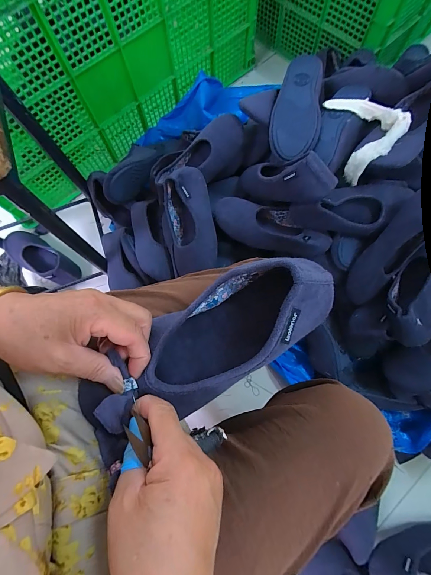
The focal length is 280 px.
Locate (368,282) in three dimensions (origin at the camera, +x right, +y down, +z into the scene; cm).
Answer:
(32.4, -1.0, 59.2)

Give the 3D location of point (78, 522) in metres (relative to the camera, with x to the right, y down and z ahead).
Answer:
(-0.101, 0.174, 0.206)

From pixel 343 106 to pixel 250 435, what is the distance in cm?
63.5

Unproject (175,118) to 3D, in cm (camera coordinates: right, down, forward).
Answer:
(-13.4, -56.2, 92.7)

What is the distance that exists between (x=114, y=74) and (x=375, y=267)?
0.794m

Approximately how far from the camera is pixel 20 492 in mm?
152

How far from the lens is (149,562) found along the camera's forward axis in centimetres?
15.1

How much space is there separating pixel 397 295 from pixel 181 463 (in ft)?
1.857

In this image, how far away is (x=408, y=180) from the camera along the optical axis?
1.926ft

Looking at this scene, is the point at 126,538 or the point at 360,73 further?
the point at 360,73

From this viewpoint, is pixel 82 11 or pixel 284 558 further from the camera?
pixel 82 11

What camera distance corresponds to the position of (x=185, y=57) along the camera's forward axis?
33.05 inches

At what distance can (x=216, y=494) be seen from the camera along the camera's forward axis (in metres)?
0.187

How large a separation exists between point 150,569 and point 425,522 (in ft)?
2.684

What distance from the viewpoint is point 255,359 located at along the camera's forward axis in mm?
220

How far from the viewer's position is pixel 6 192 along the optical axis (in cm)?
38.6

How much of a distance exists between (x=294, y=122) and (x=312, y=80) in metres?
0.091

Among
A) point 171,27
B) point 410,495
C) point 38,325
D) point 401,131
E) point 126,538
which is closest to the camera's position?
point 126,538

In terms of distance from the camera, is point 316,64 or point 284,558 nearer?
point 284,558

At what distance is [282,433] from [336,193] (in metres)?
0.467

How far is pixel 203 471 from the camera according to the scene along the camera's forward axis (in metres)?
0.184

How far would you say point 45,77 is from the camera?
63.7 cm

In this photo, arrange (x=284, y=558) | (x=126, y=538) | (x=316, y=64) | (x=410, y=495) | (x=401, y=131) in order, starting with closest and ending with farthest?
(x=126, y=538) < (x=284, y=558) < (x=401, y=131) < (x=316, y=64) < (x=410, y=495)
